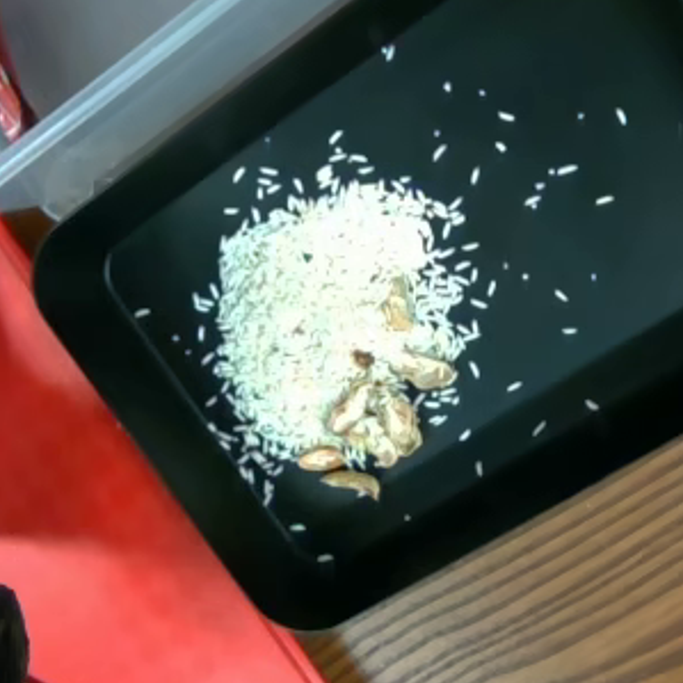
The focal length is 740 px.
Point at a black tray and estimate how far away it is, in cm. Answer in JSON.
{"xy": [560, 26], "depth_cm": 27.1}
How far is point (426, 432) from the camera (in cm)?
30.9
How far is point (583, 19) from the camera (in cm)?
27.0
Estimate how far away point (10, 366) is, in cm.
32.5
